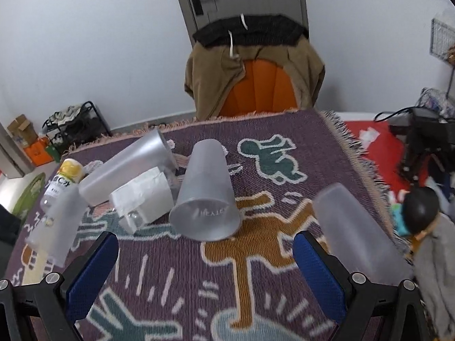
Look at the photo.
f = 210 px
(1) Judging by the image, how wide do you think the frosted cup at <197, 198> is in centimeters?
Solution: about 6.7 cm
(2) Give me a length estimate for the frosted cup at <197, 198>. Give it in centimeters.
Solution: about 11.8 cm
(3) Find the real distance, not the image one, between the rug at <181, 309> and the frosted cup at <197, 198>. Give it in centimeters.
Solution: about 14.1 cm
